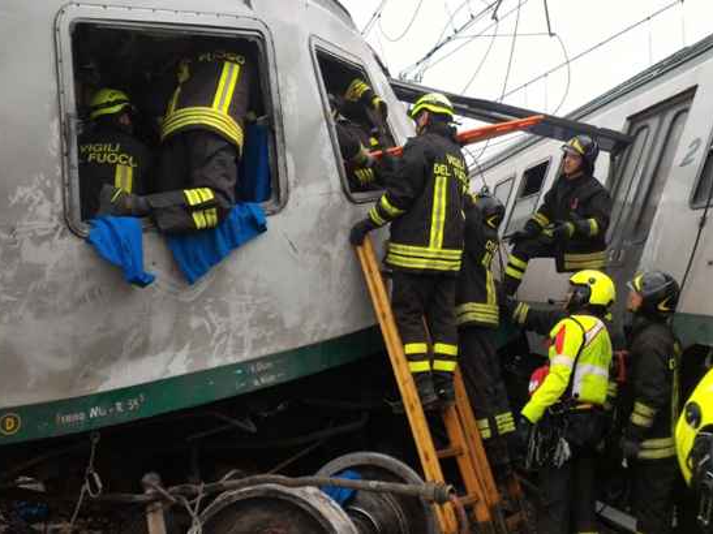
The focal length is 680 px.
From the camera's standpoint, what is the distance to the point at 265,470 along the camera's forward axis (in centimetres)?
383

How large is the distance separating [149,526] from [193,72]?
2.18 metres

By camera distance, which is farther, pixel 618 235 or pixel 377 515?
pixel 618 235

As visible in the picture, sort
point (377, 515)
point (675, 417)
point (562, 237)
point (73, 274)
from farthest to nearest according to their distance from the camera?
point (562, 237) > point (675, 417) > point (377, 515) > point (73, 274)

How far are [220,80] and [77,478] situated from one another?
80.7 inches

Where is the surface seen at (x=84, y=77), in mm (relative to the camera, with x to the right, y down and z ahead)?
(-1401, -975, 3437)

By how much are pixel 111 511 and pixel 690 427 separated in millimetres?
2584

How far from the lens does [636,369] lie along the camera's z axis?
4144 mm

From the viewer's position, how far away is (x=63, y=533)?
9.76 ft

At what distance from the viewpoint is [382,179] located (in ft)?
13.7

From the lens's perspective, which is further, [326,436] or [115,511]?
[326,436]

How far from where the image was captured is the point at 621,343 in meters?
5.01

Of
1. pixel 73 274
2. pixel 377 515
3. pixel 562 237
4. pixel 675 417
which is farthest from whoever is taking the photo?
pixel 562 237

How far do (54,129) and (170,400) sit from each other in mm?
1259

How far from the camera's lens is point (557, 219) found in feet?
18.0

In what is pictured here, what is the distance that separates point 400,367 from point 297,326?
0.65 metres

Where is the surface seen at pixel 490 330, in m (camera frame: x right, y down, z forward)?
(0.90, 0.42, 4.59)

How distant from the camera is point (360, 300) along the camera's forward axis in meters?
3.76

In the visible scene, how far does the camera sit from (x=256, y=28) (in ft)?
11.4

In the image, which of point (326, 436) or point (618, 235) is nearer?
point (326, 436)

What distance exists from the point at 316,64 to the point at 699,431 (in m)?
2.78

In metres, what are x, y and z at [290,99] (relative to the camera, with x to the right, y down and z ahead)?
(-0.35, -0.88, 3.55)

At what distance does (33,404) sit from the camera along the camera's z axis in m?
2.70
